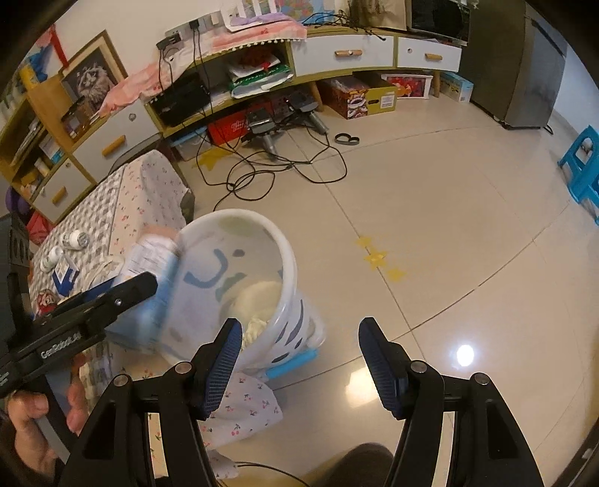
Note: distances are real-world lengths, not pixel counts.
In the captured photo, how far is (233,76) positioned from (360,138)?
54.8 centimetres

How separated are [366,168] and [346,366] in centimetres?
57.9

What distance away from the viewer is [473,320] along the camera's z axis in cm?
43.1

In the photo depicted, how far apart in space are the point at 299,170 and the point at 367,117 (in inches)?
17.54

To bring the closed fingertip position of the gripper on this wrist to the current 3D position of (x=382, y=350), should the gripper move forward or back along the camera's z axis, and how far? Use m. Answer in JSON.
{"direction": "back", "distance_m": 0.044}

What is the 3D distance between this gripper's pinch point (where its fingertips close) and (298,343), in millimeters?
182

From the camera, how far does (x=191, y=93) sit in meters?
0.587

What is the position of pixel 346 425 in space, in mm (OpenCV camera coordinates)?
(96, 336, 387)

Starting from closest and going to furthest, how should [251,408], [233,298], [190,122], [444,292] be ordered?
[251,408], [233,298], [444,292], [190,122]

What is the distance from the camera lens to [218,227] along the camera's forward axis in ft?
0.902

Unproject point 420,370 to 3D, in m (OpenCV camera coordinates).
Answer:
(0.045, 0.040, 0.071)

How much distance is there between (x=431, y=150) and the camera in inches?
27.14

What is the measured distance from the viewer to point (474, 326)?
0.424 metres

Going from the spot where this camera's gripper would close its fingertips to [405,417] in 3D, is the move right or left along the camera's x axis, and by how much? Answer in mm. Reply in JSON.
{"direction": "right", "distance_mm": 35}

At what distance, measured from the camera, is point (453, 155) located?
66.7 centimetres

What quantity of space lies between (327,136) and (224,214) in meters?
0.690

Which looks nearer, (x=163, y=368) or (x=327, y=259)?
(x=163, y=368)

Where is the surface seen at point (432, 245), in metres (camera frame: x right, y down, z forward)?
(0.344, -0.048, 0.532)

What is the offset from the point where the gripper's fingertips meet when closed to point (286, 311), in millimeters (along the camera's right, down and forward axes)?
(-13, 4, 62)

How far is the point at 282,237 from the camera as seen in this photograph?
0.225m

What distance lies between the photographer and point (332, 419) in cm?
39.8

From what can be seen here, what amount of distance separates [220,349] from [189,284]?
246 millimetres

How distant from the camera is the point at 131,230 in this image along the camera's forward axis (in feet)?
0.925

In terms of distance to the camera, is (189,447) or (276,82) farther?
(276,82)

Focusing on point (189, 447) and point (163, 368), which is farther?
point (163, 368)

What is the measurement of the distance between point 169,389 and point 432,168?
853 mm

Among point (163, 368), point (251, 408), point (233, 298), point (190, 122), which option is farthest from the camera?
point (190, 122)
